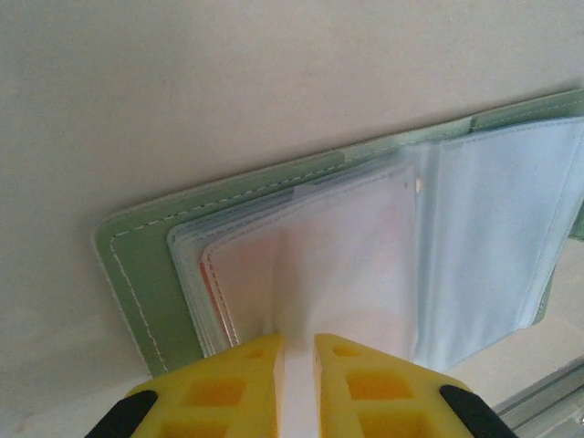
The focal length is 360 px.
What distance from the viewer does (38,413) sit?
3.33 inches

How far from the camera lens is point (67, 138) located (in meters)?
0.065

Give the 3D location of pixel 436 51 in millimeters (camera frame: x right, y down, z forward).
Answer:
(37, -43, 92)

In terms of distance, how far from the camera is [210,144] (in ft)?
0.252

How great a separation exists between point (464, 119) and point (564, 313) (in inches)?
6.10

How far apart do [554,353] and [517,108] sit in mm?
173

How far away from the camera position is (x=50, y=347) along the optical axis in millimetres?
79

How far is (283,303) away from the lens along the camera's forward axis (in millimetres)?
88

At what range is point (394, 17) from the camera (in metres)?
0.083

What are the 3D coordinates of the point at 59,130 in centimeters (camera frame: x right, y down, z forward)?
(-4.2, -1.6, 6.4)

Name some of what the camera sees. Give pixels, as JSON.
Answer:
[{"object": "limp clear sleeve", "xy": [347, 255]}]

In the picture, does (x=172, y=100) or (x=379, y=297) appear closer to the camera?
(x=172, y=100)

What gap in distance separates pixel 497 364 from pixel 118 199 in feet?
0.639

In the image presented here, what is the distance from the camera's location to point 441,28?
90 millimetres

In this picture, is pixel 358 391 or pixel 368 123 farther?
pixel 368 123

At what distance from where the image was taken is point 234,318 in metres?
0.085

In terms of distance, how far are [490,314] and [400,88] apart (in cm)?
9.9
